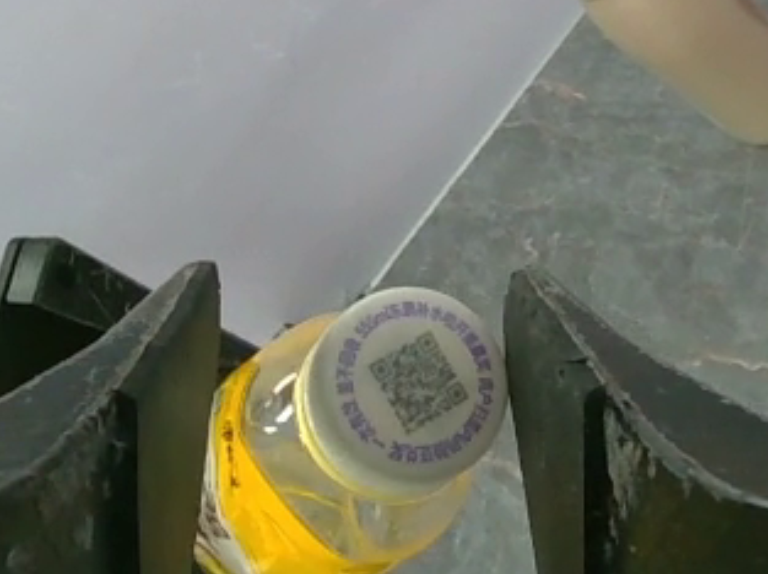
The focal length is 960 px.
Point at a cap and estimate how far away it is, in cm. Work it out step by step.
Pixel: (403, 393)
Endpoints: (326, 470), (480, 316)
Size in the image = sqrt((480 - 326)**2 + (470 - 316)**2) = 218 px
True size ~ 3.3 cm
Distance from the camera = focal length * true size / size in the image = 960 * 3.3 / 218 = 14.5 cm
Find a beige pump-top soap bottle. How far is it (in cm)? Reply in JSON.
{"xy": [658, 1], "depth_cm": 46.8}
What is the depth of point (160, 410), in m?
0.10
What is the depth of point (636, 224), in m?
0.58
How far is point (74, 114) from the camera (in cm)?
75.0
